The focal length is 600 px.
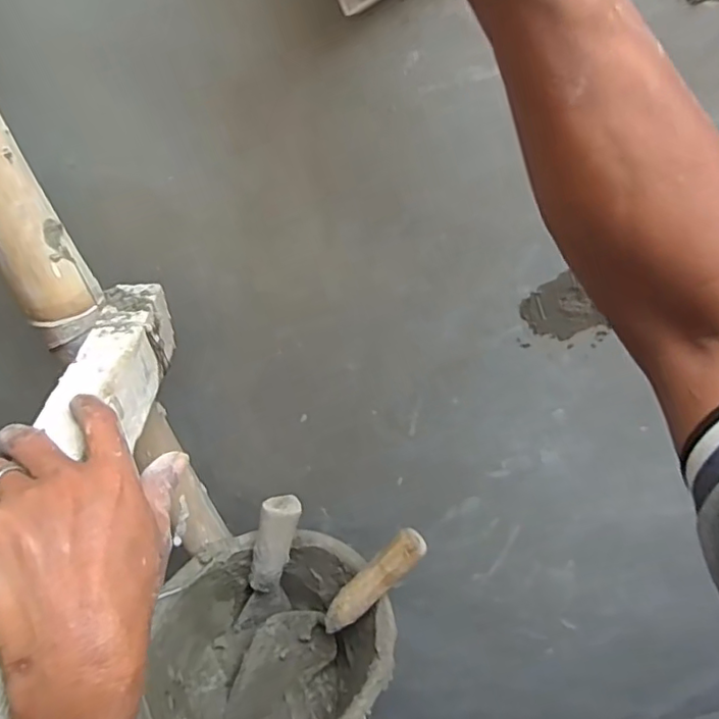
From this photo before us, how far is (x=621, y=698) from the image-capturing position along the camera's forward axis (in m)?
1.050

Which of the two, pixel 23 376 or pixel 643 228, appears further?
pixel 23 376

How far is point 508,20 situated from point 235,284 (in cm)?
29.1

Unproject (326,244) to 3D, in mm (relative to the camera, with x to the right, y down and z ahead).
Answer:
(-25, -84, 447)

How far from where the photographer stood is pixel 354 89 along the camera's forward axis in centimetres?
36.8

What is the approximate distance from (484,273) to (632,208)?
0.616 feet

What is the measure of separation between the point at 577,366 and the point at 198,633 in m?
0.474

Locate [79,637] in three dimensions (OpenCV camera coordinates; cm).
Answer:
(-11.7, 11.6, 23.8)

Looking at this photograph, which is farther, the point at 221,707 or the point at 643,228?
the point at 221,707

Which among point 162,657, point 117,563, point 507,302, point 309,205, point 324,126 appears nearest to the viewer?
point 117,563

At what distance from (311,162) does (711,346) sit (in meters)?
0.257

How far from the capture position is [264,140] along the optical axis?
0.393m

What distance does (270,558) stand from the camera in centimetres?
59.2

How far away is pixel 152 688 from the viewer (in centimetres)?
53.8

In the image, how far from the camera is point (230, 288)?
48.4cm

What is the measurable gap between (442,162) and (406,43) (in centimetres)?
7.4

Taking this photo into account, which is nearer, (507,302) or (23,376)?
(507,302)

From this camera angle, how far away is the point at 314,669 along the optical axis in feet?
2.079

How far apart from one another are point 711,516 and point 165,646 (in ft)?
1.660

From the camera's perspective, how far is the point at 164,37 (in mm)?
363

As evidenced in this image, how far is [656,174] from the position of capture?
0.841 ft

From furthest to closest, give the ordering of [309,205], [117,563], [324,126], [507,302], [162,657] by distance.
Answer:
[162,657] → [507,302] → [309,205] → [324,126] → [117,563]

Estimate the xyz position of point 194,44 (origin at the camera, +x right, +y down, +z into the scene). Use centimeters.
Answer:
(-9.9, -18.7, 36.3)
